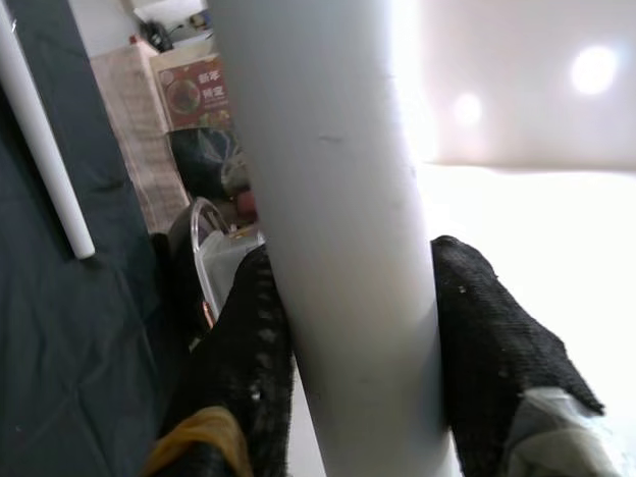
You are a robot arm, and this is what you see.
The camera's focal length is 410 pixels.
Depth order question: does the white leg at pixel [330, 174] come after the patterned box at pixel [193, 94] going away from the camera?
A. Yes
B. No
B
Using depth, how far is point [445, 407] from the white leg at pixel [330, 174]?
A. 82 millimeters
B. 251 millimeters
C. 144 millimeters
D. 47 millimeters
D
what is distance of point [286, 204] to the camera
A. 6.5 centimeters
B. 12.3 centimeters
A
